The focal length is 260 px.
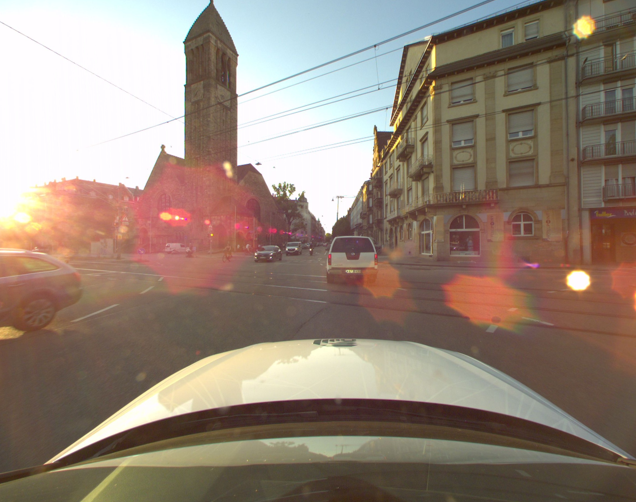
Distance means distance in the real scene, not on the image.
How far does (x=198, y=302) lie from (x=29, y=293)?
3025 mm

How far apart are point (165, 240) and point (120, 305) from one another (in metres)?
52.6

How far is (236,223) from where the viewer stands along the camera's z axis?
4795 cm

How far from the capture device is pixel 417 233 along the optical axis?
26429 mm

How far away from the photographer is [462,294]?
7.57 m

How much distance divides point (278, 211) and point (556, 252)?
67152mm

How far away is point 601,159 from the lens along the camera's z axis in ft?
52.8

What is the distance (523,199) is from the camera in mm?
18490

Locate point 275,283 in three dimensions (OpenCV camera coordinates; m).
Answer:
(-1.62, 1.22, 10.22)

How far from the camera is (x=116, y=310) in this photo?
656 centimetres

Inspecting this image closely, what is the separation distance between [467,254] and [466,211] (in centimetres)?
340

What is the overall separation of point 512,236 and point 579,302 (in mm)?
15066

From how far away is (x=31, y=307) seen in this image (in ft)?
16.2

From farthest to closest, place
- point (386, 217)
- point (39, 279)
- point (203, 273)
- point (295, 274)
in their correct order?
point (386, 217) > point (203, 273) > point (295, 274) > point (39, 279)

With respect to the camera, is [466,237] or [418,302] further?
[466,237]

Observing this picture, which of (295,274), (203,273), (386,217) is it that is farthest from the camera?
(386,217)

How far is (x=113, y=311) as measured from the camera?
6.52m

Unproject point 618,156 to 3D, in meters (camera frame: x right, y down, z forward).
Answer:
(19.56, -6.08, 15.82)

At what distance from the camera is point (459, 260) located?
67.9ft

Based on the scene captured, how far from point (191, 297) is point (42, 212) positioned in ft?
349

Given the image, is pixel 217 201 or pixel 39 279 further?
pixel 217 201

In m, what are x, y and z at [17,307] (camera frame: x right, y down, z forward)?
(-5.08, 0.94, 4.78)

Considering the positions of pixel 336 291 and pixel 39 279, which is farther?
pixel 336 291
